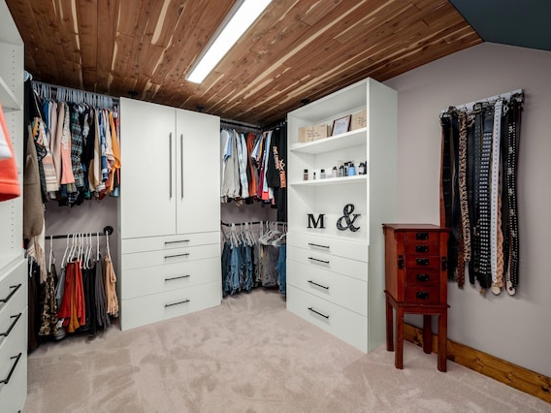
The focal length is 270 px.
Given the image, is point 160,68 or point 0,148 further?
point 160,68

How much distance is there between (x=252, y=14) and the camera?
1557 millimetres

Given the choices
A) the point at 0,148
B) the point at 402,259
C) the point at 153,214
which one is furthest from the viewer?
the point at 153,214

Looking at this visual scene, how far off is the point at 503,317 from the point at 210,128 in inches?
118

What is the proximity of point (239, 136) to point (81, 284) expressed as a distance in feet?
7.22

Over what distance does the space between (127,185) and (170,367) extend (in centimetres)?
159

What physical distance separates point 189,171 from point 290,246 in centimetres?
134

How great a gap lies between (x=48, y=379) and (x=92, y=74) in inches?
94.7

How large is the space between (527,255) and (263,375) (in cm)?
190

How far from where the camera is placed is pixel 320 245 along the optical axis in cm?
252

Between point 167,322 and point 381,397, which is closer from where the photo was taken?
point 381,397

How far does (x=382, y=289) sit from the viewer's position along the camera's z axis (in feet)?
7.43

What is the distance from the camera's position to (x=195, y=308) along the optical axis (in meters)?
2.83

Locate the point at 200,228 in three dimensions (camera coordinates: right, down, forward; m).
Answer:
(-0.82, 0.24, 2.88)

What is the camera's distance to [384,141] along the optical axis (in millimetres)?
2317

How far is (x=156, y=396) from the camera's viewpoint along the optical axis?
1624 millimetres

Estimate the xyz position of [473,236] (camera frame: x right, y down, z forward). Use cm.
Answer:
(142, 21, 196)

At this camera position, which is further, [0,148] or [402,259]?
[402,259]

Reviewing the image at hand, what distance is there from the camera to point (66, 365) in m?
1.88

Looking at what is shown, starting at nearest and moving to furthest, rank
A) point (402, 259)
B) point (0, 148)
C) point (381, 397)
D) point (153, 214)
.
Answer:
point (0, 148) → point (381, 397) → point (402, 259) → point (153, 214)

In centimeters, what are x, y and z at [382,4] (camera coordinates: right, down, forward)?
(61, -116, 154)

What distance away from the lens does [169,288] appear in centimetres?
266

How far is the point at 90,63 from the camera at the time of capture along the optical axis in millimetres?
2140
